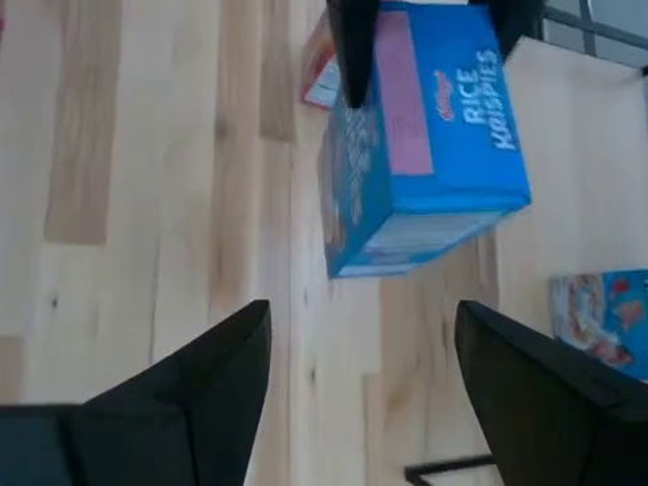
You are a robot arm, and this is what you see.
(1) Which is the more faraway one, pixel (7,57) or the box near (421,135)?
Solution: pixel (7,57)
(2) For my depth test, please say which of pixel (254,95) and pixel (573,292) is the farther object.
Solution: pixel (254,95)
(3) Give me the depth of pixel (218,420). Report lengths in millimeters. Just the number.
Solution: 69
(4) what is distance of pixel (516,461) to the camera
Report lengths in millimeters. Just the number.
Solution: 78
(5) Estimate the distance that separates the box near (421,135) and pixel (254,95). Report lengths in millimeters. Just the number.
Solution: 349
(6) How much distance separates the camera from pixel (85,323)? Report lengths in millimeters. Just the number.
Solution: 359
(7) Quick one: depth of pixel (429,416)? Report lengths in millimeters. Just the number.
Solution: 459
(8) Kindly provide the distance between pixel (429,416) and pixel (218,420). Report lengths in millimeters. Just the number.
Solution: 440
